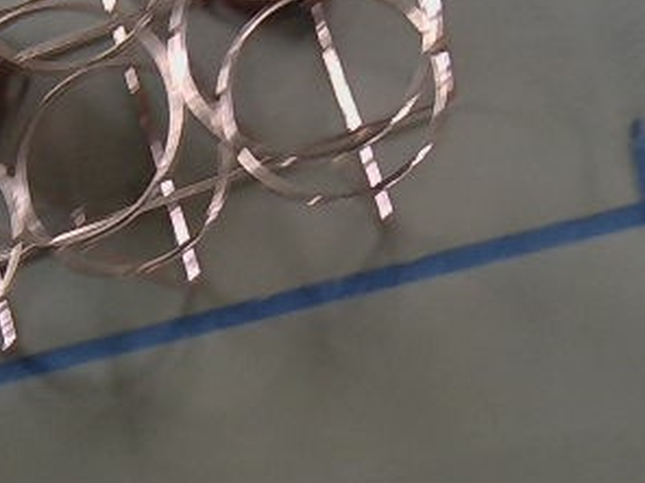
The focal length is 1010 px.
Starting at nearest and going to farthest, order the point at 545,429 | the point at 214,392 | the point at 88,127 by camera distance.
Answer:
the point at 545,429
the point at 214,392
the point at 88,127

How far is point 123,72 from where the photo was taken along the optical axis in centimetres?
46.4

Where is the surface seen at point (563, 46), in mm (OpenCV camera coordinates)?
(101, -82, 429)

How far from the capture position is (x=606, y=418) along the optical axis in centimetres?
39.9

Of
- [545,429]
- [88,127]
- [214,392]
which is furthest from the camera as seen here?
[88,127]

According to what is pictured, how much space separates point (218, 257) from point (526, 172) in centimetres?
13.6

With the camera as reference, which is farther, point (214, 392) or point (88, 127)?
point (88, 127)

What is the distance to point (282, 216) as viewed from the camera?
1.438 ft

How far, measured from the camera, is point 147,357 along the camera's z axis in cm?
43.7

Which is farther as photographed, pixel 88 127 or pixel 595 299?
pixel 88 127

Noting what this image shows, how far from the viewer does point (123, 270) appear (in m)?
0.445

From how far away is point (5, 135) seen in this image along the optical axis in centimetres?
46.8

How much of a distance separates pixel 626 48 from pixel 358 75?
113 mm

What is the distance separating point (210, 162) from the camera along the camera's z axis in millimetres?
448

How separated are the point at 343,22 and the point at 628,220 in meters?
0.150

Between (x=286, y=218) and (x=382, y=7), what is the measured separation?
102 millimetres

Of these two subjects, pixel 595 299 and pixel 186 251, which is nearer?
pixel 595 299

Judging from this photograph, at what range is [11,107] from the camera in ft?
1.541

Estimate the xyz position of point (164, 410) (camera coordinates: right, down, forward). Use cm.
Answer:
(-6.7, 7.2, 43.1)

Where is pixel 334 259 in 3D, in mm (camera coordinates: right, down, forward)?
(5, 8, 430)

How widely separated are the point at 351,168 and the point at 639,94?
0.123 m

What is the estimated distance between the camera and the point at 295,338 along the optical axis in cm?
42.7

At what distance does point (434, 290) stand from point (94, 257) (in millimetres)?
151
